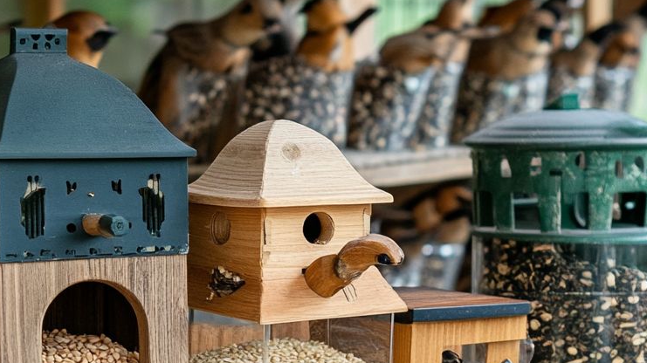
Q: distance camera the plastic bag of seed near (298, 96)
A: about 67.2 in
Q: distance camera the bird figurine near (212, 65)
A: about 65.9 in
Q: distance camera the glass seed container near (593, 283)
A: about 57.9 in
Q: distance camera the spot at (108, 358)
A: about 49.5 in
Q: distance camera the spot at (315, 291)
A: about 49.5 in
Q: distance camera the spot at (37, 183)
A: about 47.0 in
